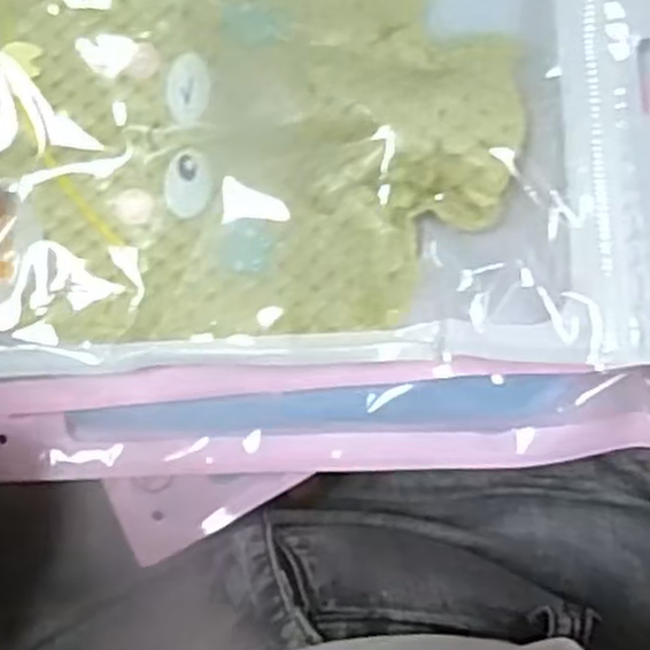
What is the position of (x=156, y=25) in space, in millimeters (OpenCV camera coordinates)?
(-75, -135, 378)

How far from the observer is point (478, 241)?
0.349 m

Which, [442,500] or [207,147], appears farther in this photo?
[442,500]

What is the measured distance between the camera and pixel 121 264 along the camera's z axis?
1.234ft

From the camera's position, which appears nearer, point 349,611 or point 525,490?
point 349,611

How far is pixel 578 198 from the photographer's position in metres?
0.342

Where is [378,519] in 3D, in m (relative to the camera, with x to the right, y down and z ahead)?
(0.024, 0.094, 0.439)

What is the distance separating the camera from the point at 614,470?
0.438 meters

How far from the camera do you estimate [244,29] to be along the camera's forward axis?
364mm

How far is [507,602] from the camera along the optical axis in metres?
0.393

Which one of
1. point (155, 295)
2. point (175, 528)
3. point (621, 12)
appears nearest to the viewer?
point (621, 12)

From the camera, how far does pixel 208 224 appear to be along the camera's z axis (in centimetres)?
37.6

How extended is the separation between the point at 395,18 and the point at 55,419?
0.773 feet

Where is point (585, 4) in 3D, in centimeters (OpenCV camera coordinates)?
(9.8, -12.3, 34.1)

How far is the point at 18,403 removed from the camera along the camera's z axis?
39.9cm

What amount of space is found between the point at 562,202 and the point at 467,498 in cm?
16.2

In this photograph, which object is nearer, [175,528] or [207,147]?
[207,147]

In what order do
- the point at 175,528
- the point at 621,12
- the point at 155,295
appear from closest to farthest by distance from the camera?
the point at 621,12 → the point at 155,295 → the point at 175,528

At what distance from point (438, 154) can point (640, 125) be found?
0.246ft

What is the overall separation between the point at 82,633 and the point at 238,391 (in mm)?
155

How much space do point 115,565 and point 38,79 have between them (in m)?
0.237

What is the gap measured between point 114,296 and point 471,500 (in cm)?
19.7

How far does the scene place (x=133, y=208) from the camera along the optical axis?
1.244 ft
